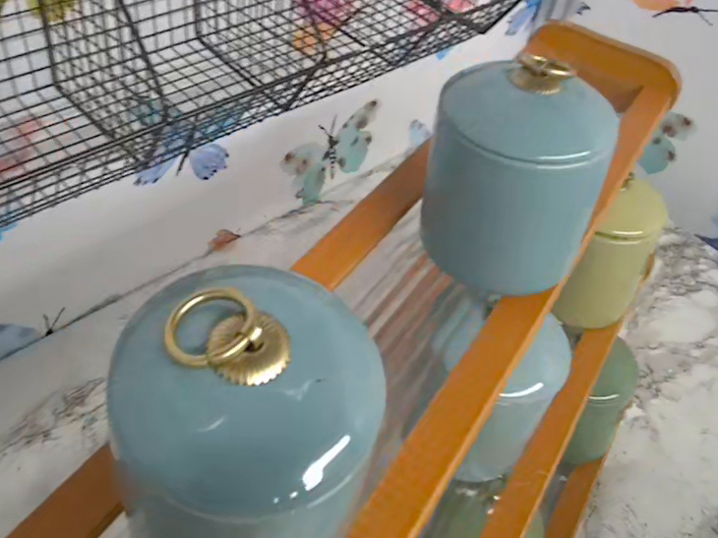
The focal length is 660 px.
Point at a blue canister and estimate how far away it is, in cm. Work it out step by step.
Position in the image: (249, 366)
Opposite edges: (106, 403), (363, 482)
Size in pixels = sqrt((363 - 106)^2 + (482 - 403)^2) = 269 px
True size ≈ 6.9 cm
Depth = focal length * true size / size in pixels = 660 * 6.9 / 269 = 16.9 cm
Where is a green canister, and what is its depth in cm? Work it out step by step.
Position in the image: (603, 423)
Opposite edges: (577, 464), (631, 353)
Size in pixels = sqrt((631 - 577)^2 + (464 - 353)^2) = 123 px
True size ≈ 9.3 cm
Depth = focal length * true size / size in pixels = 660 * 9.3 / 123 = 49.9 cm
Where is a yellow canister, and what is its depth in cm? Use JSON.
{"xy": [610, 271], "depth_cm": 44.3}
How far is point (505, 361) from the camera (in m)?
0.28
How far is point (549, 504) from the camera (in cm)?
54.3
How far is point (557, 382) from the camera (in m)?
0.35
